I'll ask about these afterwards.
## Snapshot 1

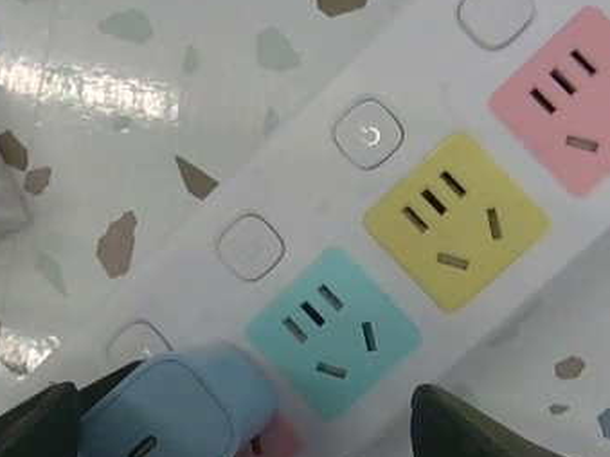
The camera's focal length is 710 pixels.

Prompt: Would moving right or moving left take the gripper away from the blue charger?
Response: right

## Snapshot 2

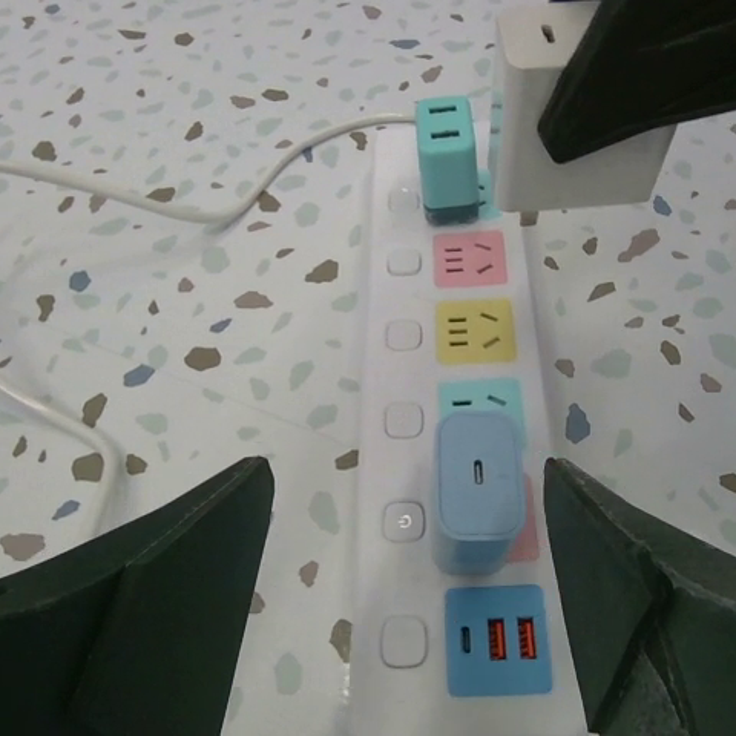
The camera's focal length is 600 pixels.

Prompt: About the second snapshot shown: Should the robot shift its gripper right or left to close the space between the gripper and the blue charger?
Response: right

